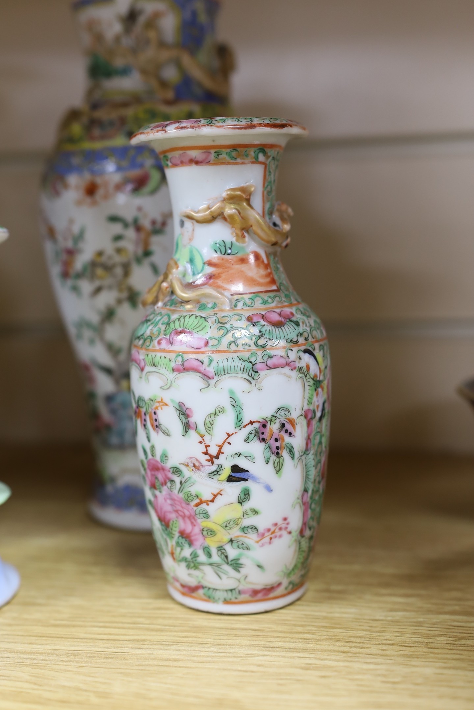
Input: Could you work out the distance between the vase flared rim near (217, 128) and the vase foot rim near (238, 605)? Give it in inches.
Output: I get 8.0 inches.
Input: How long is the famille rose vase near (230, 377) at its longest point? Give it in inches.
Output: About 8.1 inches, I think.
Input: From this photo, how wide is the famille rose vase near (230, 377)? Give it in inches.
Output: Just about 3.2 inches.
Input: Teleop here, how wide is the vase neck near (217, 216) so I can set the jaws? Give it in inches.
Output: It measures about 1.7 inches.
